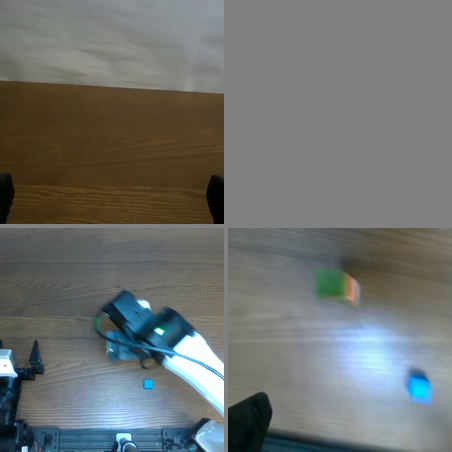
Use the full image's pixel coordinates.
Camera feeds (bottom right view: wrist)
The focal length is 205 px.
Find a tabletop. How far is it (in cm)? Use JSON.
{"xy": [245, 334], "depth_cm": 31.1}
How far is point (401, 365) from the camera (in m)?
0.31
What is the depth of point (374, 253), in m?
0.27
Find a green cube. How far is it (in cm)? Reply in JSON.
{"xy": [333, 283], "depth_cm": 21.9}
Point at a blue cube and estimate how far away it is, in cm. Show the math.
Pixel: (419, 386)
Endpoints: (407, 385), (432, 387)
Size in pixels = sqrt((432 - 407)^2 + (387 - 385)^2) = 25 px
Real size ≈ 3.9 cm
Distance = focal length * real size / size in pixels = 205 * 3.9 / 25 = 32.0 cm
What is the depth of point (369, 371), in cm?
31.3
